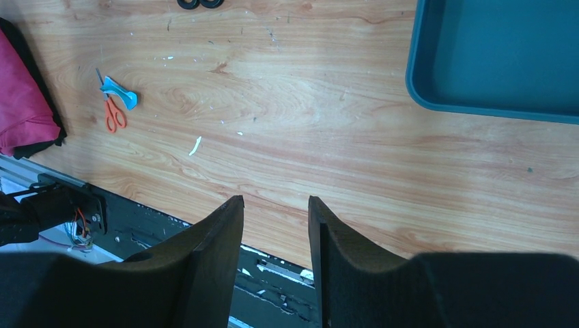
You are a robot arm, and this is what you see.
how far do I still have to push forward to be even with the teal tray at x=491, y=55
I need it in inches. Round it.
4 inches
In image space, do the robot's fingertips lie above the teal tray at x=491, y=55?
no
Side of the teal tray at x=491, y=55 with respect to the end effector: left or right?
right
